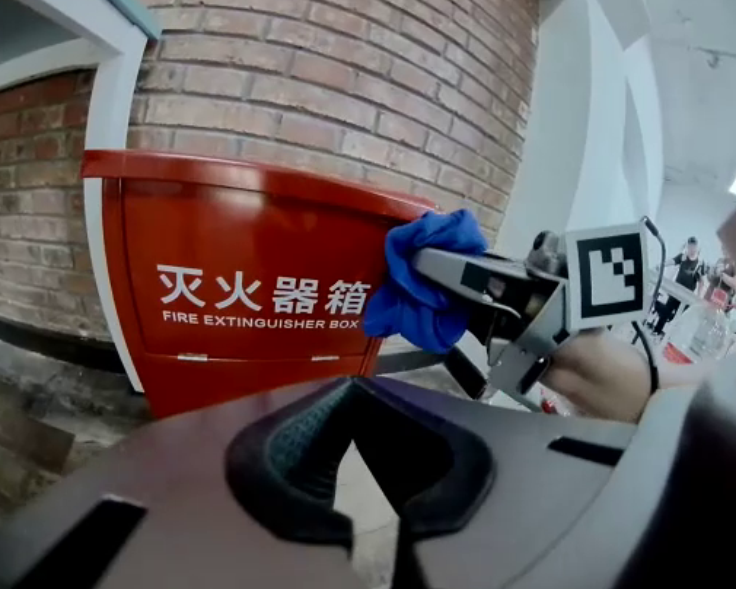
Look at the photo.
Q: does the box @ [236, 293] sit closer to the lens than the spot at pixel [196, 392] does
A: yes
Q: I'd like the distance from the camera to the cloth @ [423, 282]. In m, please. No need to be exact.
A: The depth is 0.20 m.
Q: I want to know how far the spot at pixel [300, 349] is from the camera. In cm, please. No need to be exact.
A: Estimated at 27 cm.
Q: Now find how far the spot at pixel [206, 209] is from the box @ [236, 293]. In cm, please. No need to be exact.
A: 9 cm
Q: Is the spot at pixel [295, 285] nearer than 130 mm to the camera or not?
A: no
